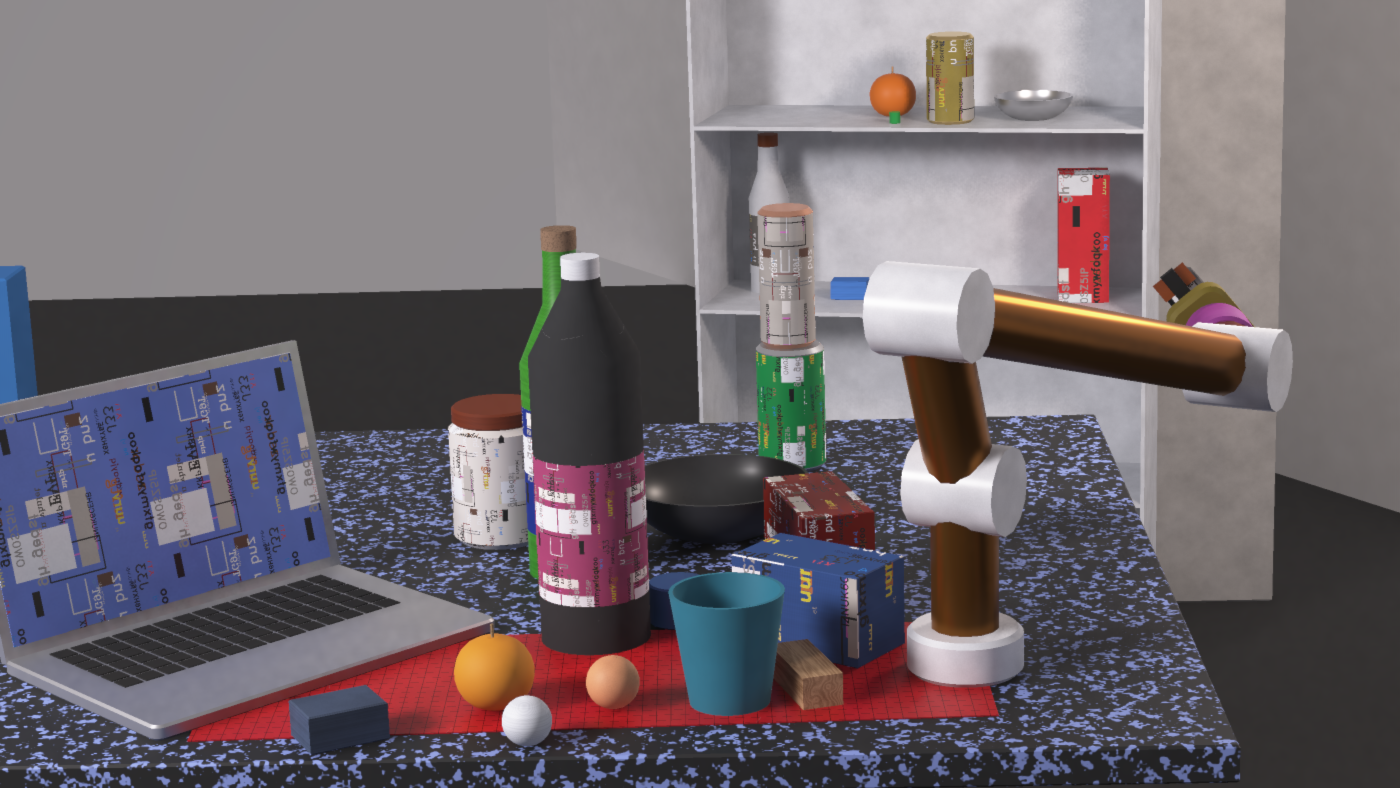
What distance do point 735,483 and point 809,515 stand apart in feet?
1.008

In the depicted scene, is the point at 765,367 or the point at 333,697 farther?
the point at 765,367

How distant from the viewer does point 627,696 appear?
1.969 metres

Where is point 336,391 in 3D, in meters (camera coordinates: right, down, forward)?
(-0.767, -0.005, 5.627)

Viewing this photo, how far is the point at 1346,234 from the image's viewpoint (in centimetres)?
456.7

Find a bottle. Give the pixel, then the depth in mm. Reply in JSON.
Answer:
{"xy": [588, 471], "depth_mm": 2063}

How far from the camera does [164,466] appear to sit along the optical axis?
220.2cm

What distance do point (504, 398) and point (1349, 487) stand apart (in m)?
2.611

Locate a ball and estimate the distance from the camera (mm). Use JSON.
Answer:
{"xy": [612, 682], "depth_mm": 1963}

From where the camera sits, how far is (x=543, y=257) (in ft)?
7.354

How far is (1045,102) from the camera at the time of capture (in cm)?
366.8

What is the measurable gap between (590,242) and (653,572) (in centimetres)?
471.0

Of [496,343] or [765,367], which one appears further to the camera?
[496,343]

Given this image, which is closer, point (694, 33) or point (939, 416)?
point (939, 416)

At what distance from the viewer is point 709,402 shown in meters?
3.892

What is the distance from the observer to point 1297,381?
186.18 inches

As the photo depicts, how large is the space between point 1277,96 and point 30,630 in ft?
7.788

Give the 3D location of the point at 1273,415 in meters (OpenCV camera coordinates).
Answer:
(0.872, 0.033, 4.058)

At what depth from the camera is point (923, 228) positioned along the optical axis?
3925mm
